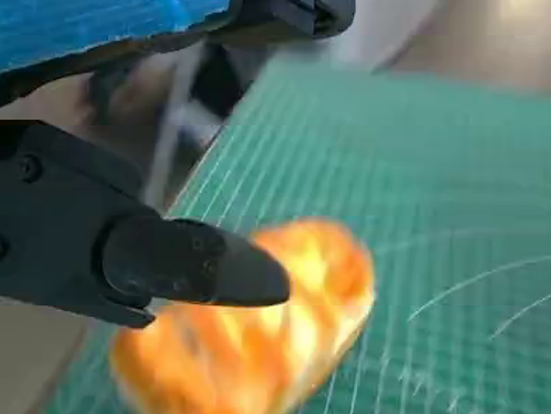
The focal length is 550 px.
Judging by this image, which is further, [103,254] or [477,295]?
[477,295]

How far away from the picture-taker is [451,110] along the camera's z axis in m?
0.38

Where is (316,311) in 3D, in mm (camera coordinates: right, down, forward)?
(15, 39, 210)

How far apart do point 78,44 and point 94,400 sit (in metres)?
0.19

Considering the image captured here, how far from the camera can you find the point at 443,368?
0.23 meters

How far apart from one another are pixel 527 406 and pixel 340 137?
0.597ft

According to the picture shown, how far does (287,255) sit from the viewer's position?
222 mm

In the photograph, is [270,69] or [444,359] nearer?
[444,359]

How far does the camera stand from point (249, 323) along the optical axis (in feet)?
0.66

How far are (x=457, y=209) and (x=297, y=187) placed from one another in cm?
8.7

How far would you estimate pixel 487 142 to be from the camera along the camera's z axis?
0.35 m

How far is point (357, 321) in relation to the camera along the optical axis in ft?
0.73

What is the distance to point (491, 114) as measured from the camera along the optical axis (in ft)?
1.23

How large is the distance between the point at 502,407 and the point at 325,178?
5.77 inches

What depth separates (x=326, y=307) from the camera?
21.3 centimetres

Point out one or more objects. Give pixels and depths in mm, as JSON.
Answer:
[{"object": "oblong bread loaf", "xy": [246, 342], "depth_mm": 196}]

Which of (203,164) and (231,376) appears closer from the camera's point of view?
(231,376)

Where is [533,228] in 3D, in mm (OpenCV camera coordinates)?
(135, 11, 297)
